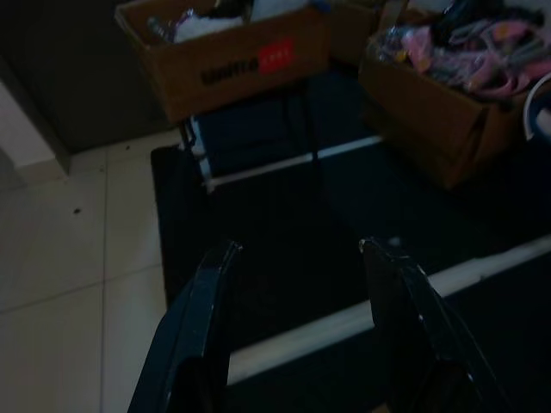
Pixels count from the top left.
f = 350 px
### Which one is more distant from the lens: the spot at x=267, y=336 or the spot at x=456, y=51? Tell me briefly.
It's the spot at x=456, y=51.

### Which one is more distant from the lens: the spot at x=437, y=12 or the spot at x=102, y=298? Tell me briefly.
It's the spot at x=437, y=12.

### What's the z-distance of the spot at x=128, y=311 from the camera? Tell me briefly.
Looks like 963 mm.

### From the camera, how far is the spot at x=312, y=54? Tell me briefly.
It's 886 mm away.

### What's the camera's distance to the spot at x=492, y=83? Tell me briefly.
That's 934 mm.

